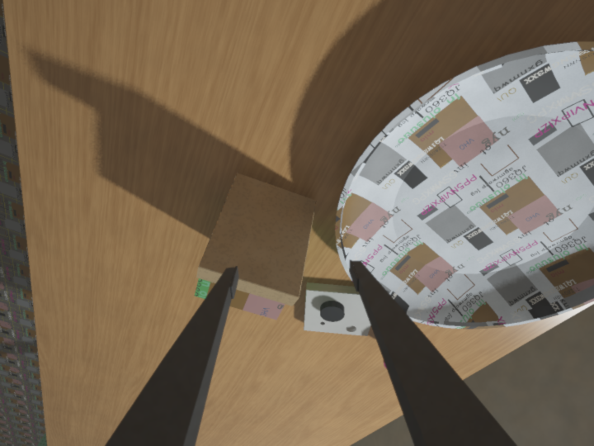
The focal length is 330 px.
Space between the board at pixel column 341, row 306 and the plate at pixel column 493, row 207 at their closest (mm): 17mm
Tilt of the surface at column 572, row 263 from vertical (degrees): 66°
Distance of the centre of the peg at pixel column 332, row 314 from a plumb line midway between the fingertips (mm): 179mm
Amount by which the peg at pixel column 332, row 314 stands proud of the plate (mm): 8mm
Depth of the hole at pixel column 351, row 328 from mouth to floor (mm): 4mm
